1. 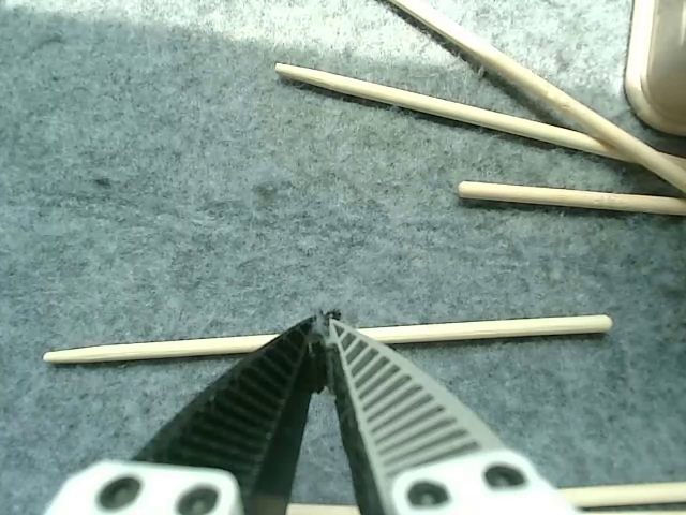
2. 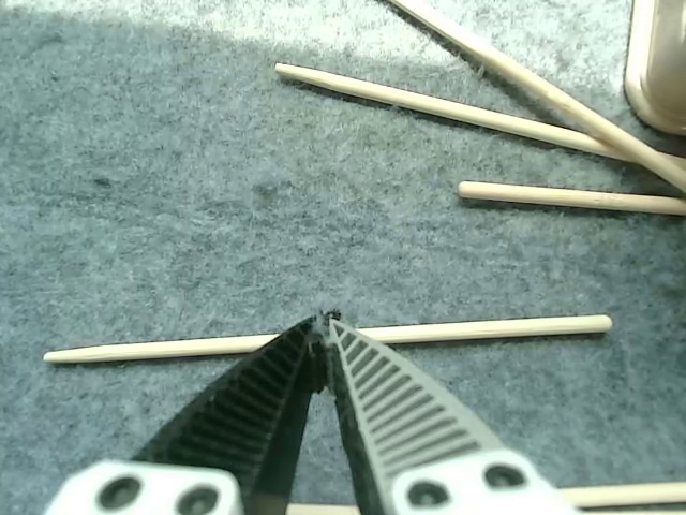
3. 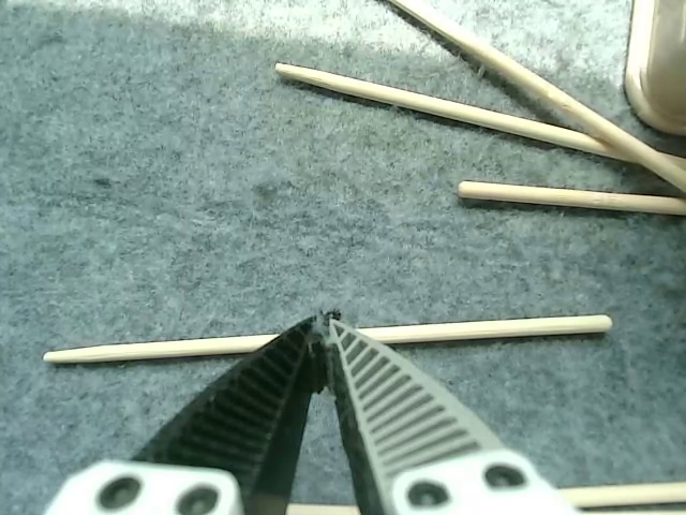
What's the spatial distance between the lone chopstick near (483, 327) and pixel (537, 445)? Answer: 4.1 cm
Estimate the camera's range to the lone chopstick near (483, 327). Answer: 16.1 cm
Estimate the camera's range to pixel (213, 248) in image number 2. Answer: 17.5 cm
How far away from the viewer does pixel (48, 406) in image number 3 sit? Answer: 17.0 cm
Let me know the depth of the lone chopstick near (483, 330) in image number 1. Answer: 16.1 cm
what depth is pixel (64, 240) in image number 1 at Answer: 18.0 cm
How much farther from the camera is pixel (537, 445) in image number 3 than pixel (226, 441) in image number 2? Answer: 7.2 cm
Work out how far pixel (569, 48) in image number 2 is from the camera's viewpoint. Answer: 17.8 cm
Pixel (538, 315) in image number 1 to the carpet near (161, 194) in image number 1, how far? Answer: 14.1 cm
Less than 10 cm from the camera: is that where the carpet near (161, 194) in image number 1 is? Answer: nope
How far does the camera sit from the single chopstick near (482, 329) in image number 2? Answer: 16.1 cm
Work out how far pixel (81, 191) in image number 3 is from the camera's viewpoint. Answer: 18.3 cm
